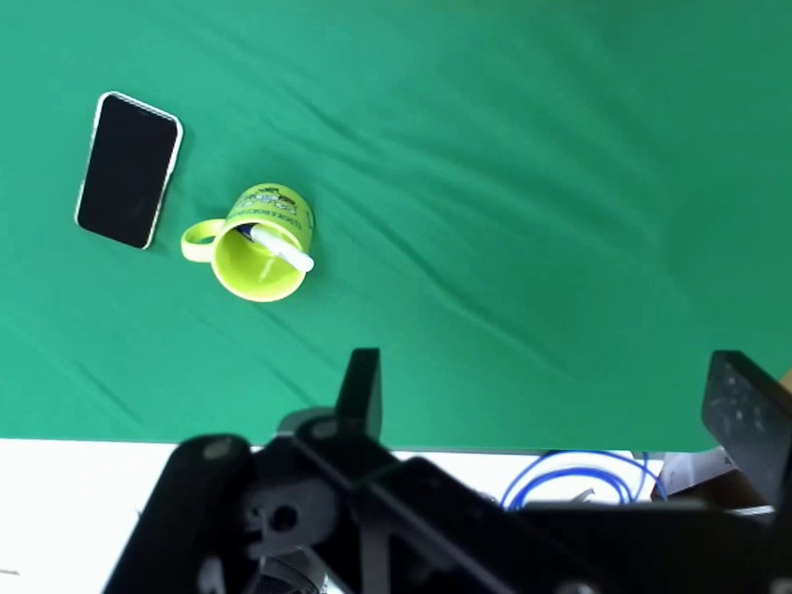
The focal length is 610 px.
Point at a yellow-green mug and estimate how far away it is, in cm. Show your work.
Pixel: (256, 273)
Edges: (216, 277), (312, 212)
Apparent size = √((312 - 216)² + (277 - 212)²) = 116 px
Actual size ≈ 11.3 cm
Distance from the camera = focal length · actual size / apparent size = 610 · 11.3 / 116 = 59.4 cm
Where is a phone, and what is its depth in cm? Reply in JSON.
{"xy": [135, 141], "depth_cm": 58.1}
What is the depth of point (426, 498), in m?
0.09
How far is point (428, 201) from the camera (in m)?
0.64
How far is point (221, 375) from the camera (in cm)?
74.0
